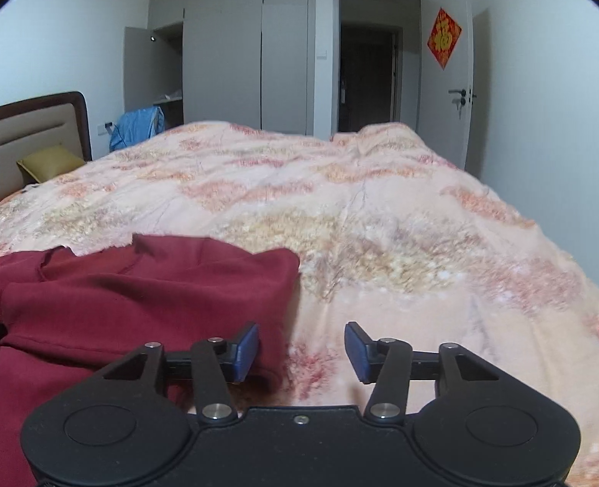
### Is the gap between the camera and pixel (264, 137) smaller than 0.6 m? Return a boolean.
False

### Could you check which is nearer to the camera, pixel (231, 116) or pixel (329, 149)?
pixel (329, 149)

### How much distance separates the camera from pixel (232, 64)? [m] Digits only.
2.29

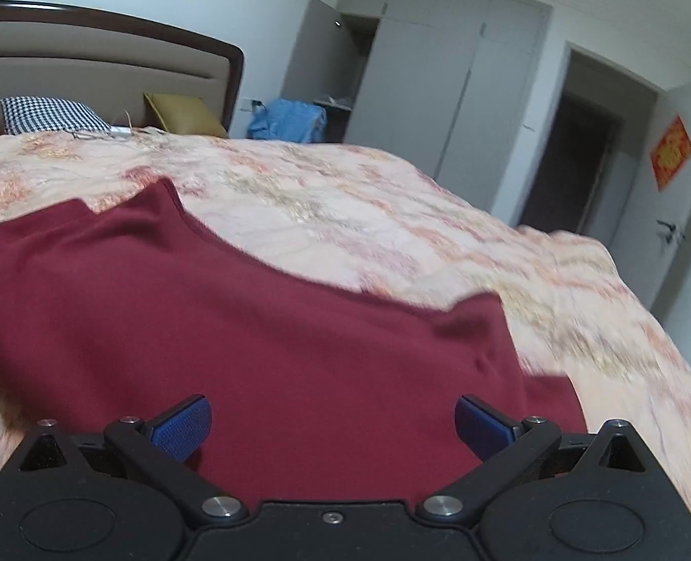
### Is the gap between the camera and pixel (458, 41) smaller than 1 m? Return a boolean.
False

### Could you check which is nearer to the camera, pixel (88, 132) or pixel (550, 207)?
pixel (88, 132)

### How much distance separates the camera from pixel (360, 52)? [m] Digits only.
3.32

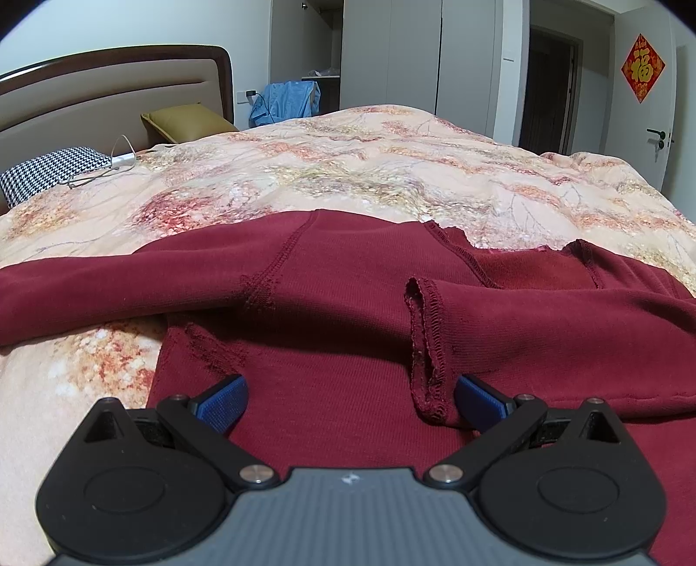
### Is the gap between the camera and pixel (142, 159) smaller than 1 m? Return a boolean.
True

### Could you check which is nearer to the camera, pixel (326, 210) or pixel (231, 459)?
pixel (231, 459)

### How much distance separates the camera from pixel (86, 296)? [m] Digits only.
0.15

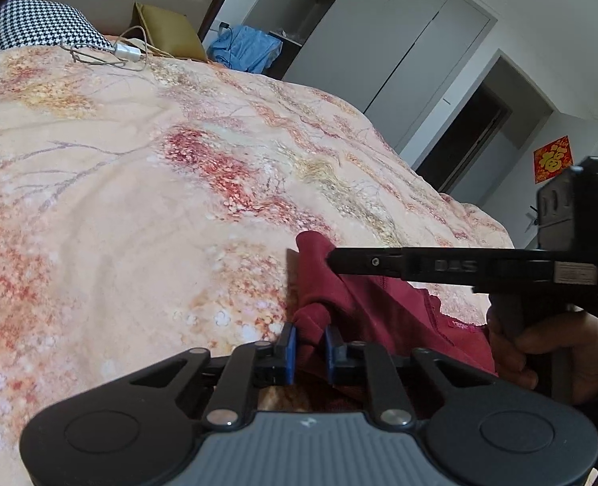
### Is the gap between the camera and pixel (521, 326) smaller than 0.34 m? Return a boolean.
True

### Could you check which is nearer to the camera, pixel (515, 118) or pixel (252, 108)?
pixel (252, 108)

### How much distance separates the camera from pixel (254, 227)? [m] Digits only.
0.26

